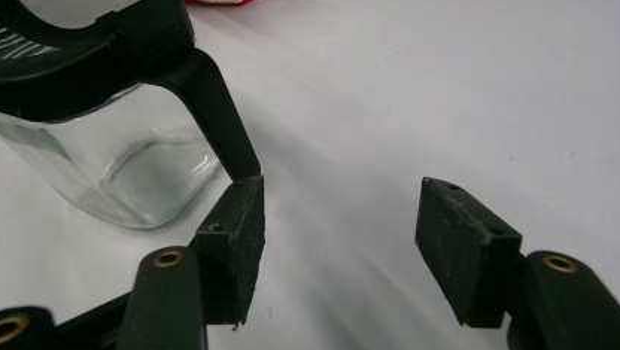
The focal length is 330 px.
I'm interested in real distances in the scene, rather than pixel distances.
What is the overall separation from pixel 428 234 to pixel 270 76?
0.179m

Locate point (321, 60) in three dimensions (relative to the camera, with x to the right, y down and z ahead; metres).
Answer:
(0.008, -0.084, 0.238)

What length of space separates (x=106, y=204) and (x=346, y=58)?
0.584ft

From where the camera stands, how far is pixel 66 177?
18.2 centimetres

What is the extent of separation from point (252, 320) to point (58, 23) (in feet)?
0.378

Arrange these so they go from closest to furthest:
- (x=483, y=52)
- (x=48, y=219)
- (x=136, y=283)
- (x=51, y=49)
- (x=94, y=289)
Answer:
1. (x=136, y=283)
2. (x=51, y=49)
3. (x=94, y=289)
4. (x=48, y=219)
5. (x=483, y=52)

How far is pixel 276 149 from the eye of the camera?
0.178m

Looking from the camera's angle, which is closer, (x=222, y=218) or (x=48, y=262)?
(x=222, y=218)

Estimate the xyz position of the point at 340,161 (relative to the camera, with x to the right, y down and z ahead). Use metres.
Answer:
(0.015, -0.007, 0.165)

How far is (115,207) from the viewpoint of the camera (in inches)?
6.38

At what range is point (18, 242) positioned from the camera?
156 mm

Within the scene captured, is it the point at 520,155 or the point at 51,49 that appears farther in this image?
the point at 520,155

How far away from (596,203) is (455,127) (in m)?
0.067

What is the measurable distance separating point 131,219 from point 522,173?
0.599 feet

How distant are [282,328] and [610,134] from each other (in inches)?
6.81

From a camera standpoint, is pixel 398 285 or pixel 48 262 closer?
pixel 398 285

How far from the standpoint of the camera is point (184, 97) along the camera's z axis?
104 mm

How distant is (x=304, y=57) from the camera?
0.802ft

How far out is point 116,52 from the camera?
0.100 m

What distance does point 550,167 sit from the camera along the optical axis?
14.4cm

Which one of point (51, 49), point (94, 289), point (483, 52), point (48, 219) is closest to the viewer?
point (51, 49)

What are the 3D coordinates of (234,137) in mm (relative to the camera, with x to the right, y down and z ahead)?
(-29, -14, 123)

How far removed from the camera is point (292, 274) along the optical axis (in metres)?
0.127
